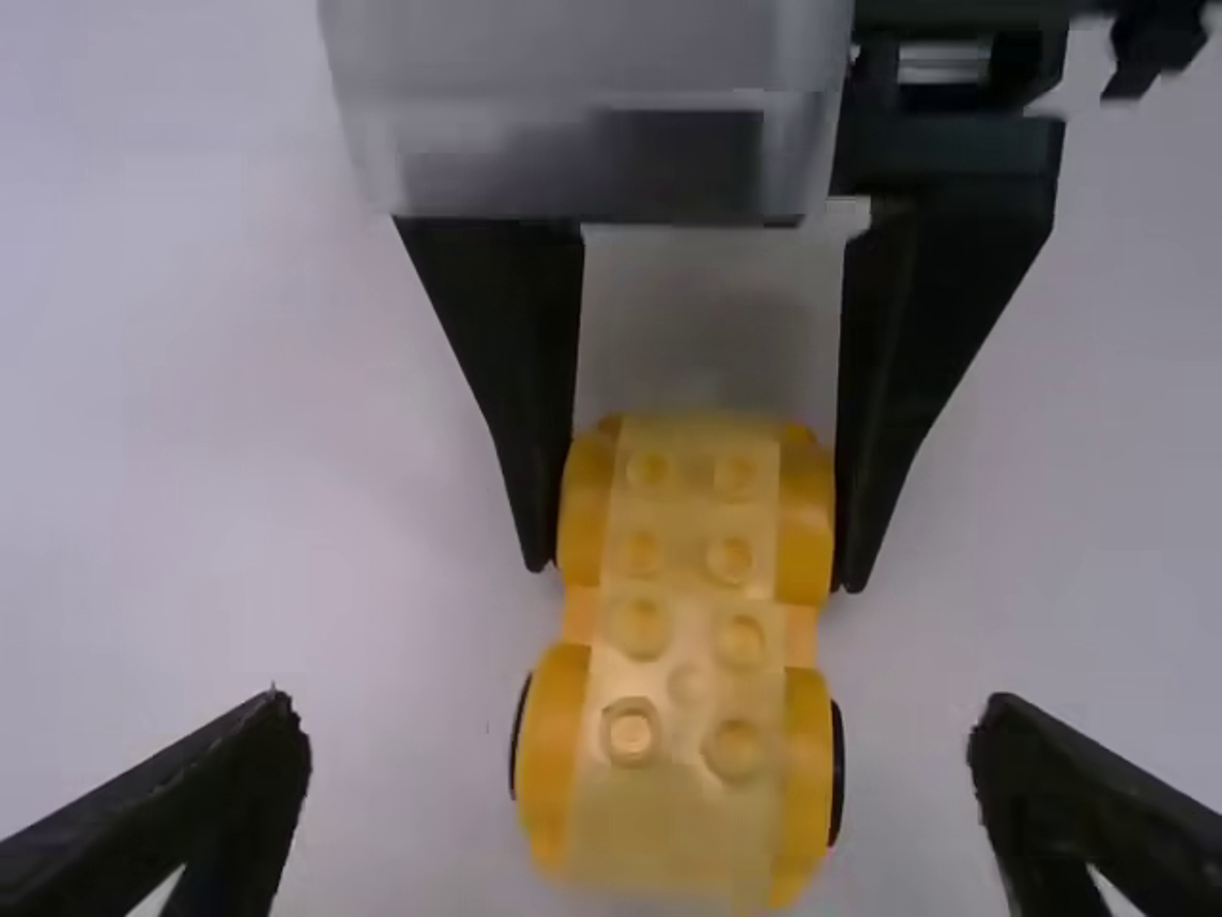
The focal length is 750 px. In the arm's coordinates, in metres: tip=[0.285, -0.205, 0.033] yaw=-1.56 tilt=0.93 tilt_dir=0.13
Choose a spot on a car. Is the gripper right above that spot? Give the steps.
Car: at (688, 633)
Going straight down, the gripper lands at: (659, 758)
Error right in the picture ≈ 0.005 m
Error up in the picture ≈ 0.021 m
Picture right, in the arm's axes = (cos(yaw), sin(yaw)) = (cos(-1.56), sin(-1.56)) = (0.011, -1.000)
Picture up, in the arm's axes = (-sin(yaw), cos(yaw)) = (1.000, 0.011)
Move = error right * picture right + error up * picture up = 0.005 * (0.011, -1.000) + 0.021 * (1.000, 0.011) = (0.021, -0.005) m
Goal = tip + move = (0.285, -0.205) + (0.021, -0.005) = (0.306, -0.210) m
Distance to move = sqrt(0.021^2 + (-0.005)^2) = 0.022 m
Lined up (within 0.02 m)? 0.022 >= 0.02, so no
